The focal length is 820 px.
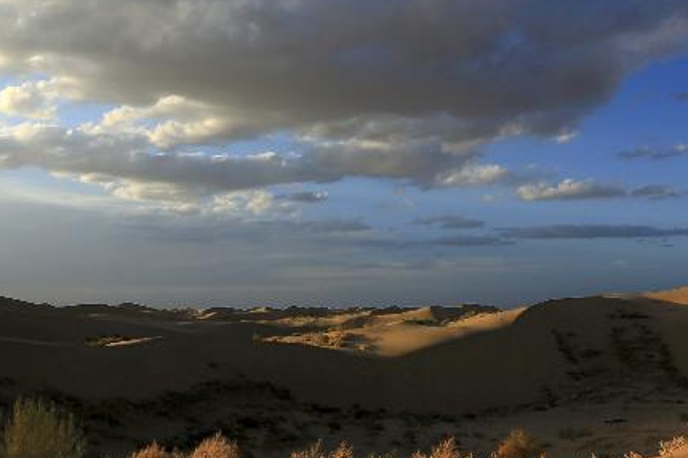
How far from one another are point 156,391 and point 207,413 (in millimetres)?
2012

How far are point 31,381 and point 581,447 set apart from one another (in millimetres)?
17191

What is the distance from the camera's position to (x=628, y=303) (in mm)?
49377

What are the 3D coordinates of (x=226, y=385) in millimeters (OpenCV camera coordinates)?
(-3970, 5427, 30675)

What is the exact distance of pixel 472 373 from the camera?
121 feet

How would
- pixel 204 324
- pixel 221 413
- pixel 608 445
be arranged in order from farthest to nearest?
pixel 204 324 → pixel 221 413 → pixel 608 445

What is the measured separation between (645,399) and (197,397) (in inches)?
689

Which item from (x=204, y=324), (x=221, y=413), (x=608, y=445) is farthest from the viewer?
(x=204, y=324)

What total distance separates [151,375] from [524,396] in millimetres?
15561

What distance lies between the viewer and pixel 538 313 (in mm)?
45065

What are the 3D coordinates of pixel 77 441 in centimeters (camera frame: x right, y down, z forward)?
(-471, 378, 1626)

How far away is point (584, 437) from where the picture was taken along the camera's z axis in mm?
24315

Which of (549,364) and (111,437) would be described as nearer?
(111,437)

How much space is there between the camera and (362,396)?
32.7 meters

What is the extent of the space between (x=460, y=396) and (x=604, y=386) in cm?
719

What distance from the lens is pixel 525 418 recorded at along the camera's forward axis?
30719 mm

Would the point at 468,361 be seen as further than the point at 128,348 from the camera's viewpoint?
Yes

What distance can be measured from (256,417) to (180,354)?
4801 mm

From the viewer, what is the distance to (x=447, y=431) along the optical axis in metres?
28.3

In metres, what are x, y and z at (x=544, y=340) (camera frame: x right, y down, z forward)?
(10.42, 5.75, 42.16)

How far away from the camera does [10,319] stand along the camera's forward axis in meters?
47.1

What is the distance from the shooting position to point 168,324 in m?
55.4

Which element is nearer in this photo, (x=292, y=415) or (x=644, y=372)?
(x=292, y=415)
